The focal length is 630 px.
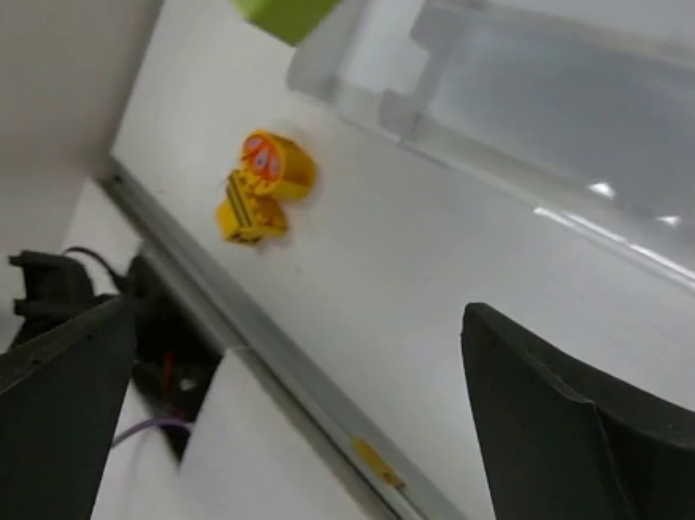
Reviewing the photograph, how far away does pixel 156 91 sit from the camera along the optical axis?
69.6 centimetres

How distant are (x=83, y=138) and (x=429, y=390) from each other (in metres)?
0.577

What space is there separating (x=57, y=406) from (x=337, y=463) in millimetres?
329

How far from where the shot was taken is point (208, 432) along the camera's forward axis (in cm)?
51.5

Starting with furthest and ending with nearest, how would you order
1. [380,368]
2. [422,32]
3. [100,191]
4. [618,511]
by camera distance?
[100,191] > [380,368] > [422,32] > [618,511]

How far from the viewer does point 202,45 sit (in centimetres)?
63.2

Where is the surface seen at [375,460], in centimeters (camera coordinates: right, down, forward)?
(1.7, 12.5, 39.5)

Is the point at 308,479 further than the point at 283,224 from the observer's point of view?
No

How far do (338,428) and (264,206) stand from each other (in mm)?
175

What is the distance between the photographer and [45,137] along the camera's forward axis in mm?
722

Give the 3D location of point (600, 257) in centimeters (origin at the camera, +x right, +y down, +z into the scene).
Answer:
(12.4, -0.1, 31.1)

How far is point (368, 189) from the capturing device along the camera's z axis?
432mm

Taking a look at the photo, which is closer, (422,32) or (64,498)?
(64,498)

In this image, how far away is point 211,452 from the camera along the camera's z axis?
507 mm

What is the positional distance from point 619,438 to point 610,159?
26.5cm

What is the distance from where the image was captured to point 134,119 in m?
0.725

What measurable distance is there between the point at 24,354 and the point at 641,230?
0.894 ft

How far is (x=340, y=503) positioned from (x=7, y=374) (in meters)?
0.337

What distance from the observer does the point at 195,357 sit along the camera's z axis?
0.537 m

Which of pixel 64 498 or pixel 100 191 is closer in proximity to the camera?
pixel 64 498

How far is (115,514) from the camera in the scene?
2.005ft

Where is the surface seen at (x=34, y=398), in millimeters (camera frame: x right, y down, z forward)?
(-50, 22, 98)

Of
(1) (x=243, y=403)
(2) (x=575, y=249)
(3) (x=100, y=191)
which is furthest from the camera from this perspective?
(3) (x=100, y=191)
